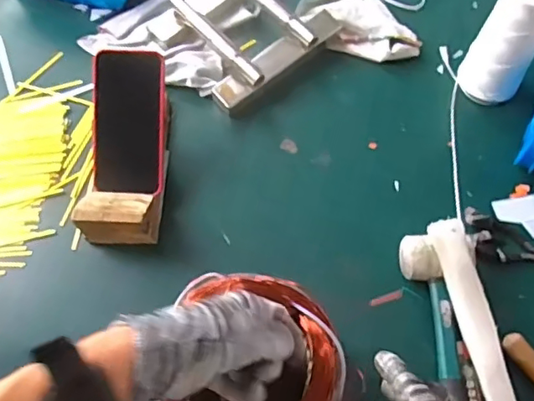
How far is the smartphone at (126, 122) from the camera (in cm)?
63.7
